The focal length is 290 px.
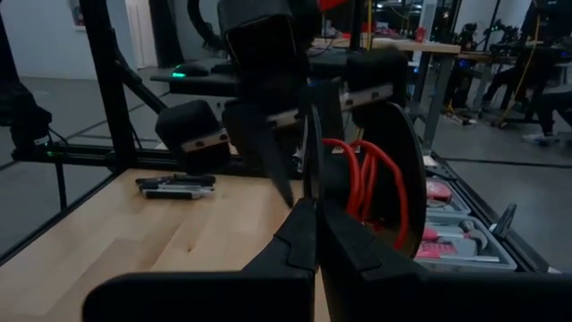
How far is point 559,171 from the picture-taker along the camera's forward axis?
8.146 ft

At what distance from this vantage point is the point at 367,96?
21.8 centimetres

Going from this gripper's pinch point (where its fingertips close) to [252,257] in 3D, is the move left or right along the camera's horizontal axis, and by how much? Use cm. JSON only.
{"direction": "left", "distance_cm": 6.4}

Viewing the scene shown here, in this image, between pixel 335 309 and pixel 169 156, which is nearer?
pixel 335 309

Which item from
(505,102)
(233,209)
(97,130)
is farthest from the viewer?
(505,102)

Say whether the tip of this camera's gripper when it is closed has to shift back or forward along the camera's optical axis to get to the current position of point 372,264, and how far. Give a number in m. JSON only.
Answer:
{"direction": "back", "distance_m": 0.048}

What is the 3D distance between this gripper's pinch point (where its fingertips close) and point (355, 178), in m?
0.031

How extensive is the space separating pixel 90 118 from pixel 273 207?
350.2cm

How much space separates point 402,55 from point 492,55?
4.159 m

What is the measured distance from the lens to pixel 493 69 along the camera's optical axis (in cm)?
367.8

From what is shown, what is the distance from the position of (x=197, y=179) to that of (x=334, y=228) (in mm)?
564

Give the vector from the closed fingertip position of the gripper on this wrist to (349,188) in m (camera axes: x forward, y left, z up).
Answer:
(0.025, -0.018, 0.007)

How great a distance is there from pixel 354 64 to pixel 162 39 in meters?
5.463

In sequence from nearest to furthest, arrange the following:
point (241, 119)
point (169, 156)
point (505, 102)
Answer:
point (241, 119) < point (169, 156) < point (505, 102)

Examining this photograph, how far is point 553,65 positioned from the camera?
321.2 cm

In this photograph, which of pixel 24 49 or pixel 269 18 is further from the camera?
pixel 24 49

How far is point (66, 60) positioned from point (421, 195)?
572.9 centimetres

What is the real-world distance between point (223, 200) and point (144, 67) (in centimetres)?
503.7

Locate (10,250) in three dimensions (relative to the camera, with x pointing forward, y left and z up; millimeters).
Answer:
(417, 405, -128)

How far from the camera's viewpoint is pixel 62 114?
3300mm

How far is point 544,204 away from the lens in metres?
2.020

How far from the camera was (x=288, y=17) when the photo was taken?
19.4cm

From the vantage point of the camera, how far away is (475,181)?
2282 mm

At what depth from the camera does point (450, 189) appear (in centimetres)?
58.5

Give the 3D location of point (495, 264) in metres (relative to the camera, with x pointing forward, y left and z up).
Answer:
(0.395, -0.286, -0.140)

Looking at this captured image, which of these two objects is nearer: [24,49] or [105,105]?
[105,105]

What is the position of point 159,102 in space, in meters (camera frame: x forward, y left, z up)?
(0.597, 0.267, 0.125)
